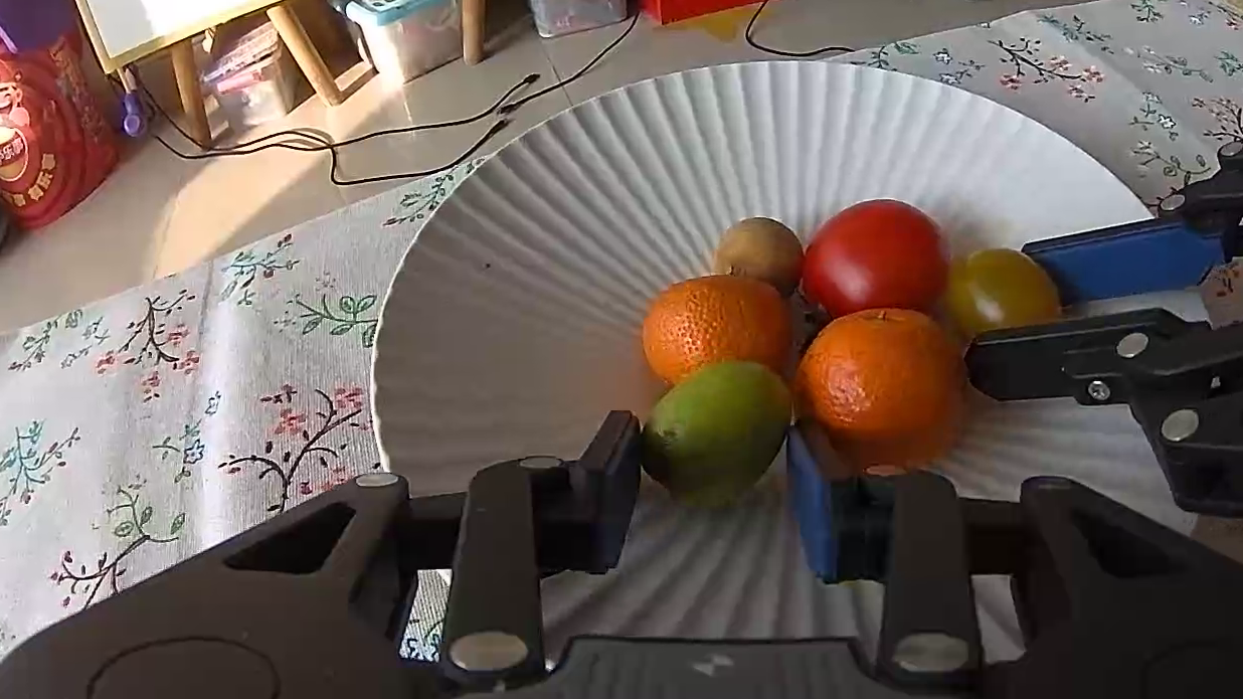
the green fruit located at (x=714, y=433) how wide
That'd be about 3.2 centimetres.
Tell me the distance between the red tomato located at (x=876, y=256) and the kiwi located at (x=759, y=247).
About 3.0 centimetres apart.
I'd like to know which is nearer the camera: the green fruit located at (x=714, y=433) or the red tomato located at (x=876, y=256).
The green fruit, I think.
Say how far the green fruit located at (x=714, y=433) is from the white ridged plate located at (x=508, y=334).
Approximately 6.8 centimetres.
